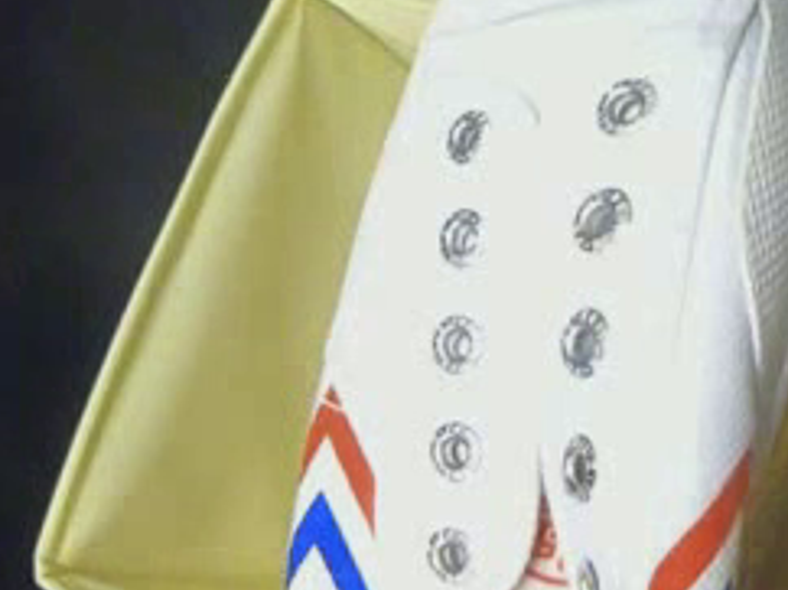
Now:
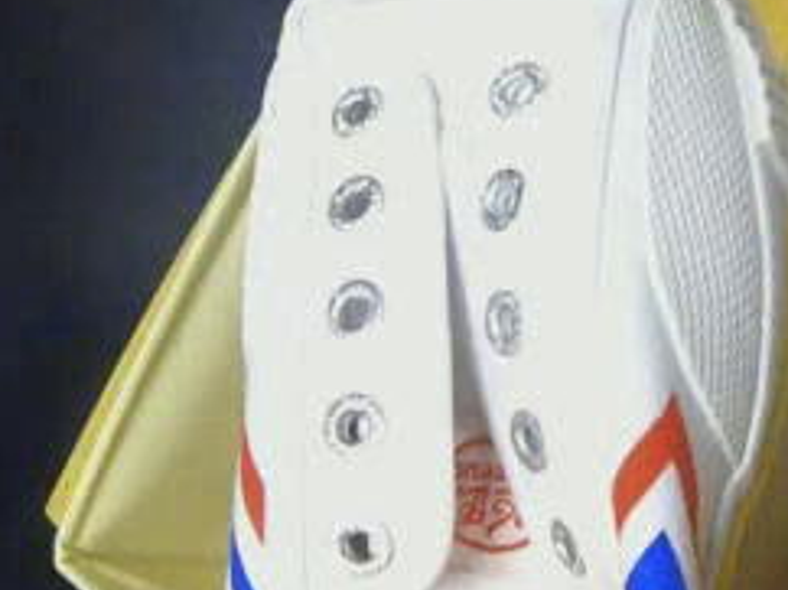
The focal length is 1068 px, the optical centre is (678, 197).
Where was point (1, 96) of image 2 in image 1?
out of view
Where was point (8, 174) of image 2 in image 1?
out of view
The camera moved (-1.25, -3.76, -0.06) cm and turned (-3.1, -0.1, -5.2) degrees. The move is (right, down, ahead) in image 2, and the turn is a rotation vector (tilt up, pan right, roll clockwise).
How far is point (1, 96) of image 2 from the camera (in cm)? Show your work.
In image 1: out of view, so can't triangulate
Estimated depth ≈ 82.9 cm
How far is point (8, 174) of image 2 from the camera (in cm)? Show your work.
In image 1: out of view, so can't triangulate
Estimated depth ≈ 86.4 cm
